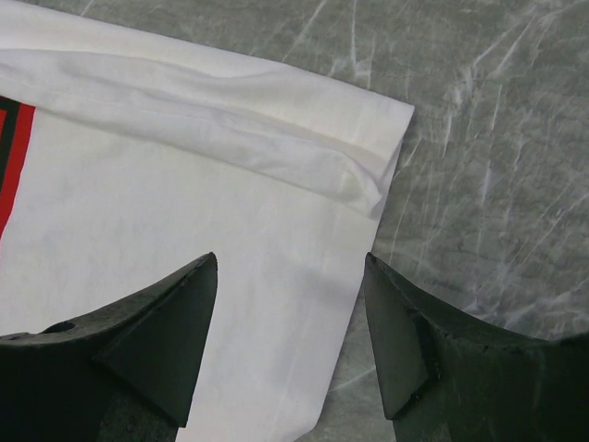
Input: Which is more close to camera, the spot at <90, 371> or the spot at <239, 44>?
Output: the spot at <90, 371>
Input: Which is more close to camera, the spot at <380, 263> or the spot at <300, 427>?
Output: the spot at <380, 263>
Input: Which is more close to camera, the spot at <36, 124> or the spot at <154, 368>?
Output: the spot at <154, 368>
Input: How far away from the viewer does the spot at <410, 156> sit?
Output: 213mm
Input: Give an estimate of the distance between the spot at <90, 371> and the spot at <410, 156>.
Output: 194mm
